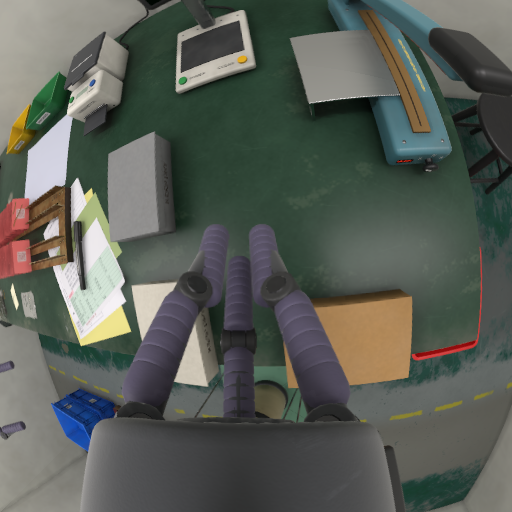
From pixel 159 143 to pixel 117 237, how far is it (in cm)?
15.4

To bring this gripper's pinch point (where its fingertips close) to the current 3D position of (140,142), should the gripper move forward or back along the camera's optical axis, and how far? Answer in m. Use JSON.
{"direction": "forward", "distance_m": 0.183}

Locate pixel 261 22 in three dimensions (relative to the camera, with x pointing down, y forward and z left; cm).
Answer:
(-41.6, 29.7, -1.0)

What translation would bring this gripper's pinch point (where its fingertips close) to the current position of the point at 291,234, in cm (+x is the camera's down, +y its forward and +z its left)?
(-2.8, 17.9, -5.4)

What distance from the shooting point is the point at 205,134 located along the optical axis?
1.096 feet

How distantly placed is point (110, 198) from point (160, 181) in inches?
3.82

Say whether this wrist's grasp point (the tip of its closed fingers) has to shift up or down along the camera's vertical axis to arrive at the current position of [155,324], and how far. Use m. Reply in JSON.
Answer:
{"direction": "down", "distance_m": 0.021}

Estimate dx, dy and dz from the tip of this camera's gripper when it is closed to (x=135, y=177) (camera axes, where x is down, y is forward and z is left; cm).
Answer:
(-11.5, 18.7, 16.7)

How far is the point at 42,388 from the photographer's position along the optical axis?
168.5 cm

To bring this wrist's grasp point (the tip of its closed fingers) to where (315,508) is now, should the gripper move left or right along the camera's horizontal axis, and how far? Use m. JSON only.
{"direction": "right", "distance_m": 0.018}

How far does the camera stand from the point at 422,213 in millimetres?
260

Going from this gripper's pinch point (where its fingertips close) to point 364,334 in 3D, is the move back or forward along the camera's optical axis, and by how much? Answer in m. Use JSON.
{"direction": "forward", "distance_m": 0.115}

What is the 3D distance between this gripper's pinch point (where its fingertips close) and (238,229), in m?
0.201

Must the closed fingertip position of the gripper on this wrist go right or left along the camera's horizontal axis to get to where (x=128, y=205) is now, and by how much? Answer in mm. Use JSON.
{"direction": "left", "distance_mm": 178}

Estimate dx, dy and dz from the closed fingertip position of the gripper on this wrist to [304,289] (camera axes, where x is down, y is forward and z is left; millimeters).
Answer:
(42, 178, -71)

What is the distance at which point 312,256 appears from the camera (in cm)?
30.3

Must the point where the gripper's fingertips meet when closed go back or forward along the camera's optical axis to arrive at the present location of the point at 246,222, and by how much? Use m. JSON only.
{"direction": "forward", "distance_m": 0.194}

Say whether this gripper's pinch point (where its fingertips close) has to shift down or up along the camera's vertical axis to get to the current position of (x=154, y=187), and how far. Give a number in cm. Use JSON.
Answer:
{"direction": "up", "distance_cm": 9.4}

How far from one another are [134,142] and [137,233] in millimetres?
143

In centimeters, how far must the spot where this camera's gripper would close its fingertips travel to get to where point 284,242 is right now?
18.8
